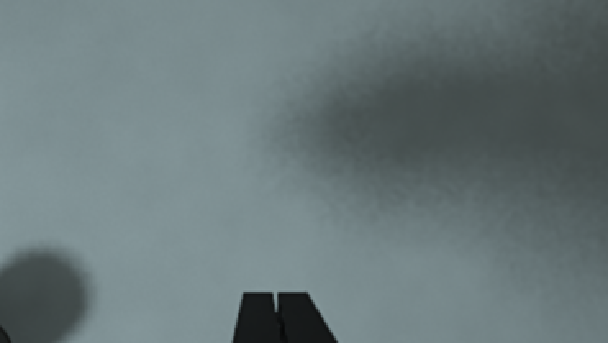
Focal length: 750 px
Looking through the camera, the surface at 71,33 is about 25.4 cm away.
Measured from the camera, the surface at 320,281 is 27.5 cm away.
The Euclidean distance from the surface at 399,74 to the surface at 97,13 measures 12.3 cm.
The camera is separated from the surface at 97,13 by 26.0 cm.
